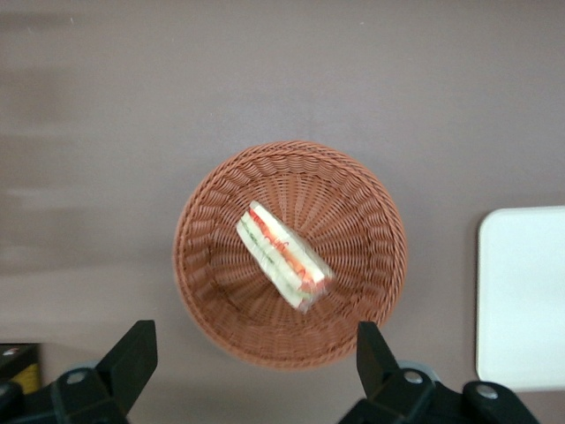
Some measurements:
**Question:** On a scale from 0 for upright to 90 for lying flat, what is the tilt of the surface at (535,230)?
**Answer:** 90°

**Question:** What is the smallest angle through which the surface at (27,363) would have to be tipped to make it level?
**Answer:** 88°

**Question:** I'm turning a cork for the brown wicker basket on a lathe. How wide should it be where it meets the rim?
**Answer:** 273 mm

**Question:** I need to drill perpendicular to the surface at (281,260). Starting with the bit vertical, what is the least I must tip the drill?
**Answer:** 45°

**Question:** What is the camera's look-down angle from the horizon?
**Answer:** 85°

